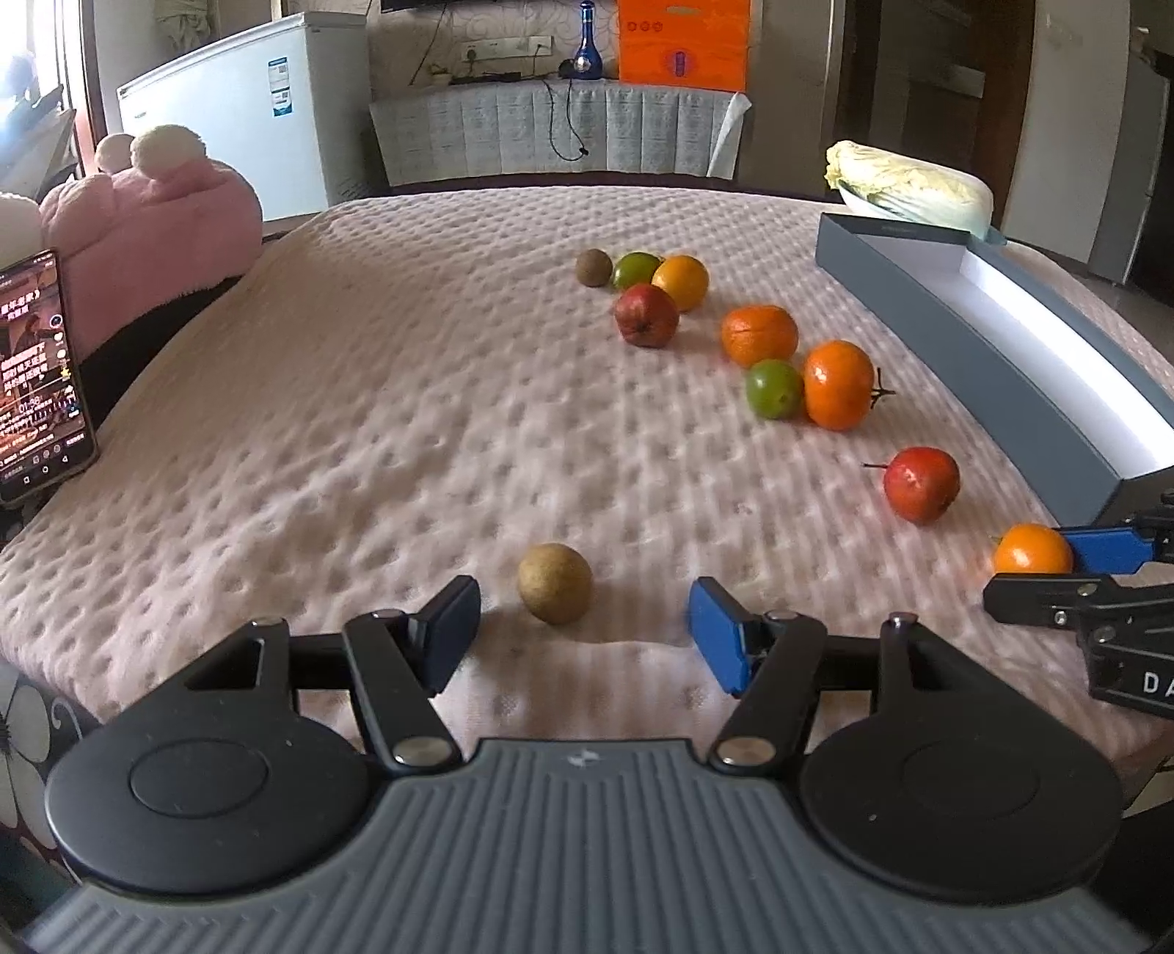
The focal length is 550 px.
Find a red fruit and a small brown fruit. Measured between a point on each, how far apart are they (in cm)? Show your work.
Red fruit: pixel (646, 312), depth ≈ 26.8 cm
Small brown fruit: pixel (552, 574), depth ≈ 15.7 cm
Offset across the image ≈ 11.5 cm
Depth offset = 26.8 - 15.7 = 11.1 cm
Distance = √(offset across the image² + depth offset²) = √(11.5² + 11.1²) = 16.0 cm
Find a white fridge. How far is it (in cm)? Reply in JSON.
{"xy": [279, 97], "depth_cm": 119.6}
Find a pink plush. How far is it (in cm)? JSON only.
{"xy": [189, 210], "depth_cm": 28.7}
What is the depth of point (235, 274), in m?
0.341
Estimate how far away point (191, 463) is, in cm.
21.6
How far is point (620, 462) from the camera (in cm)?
21.9
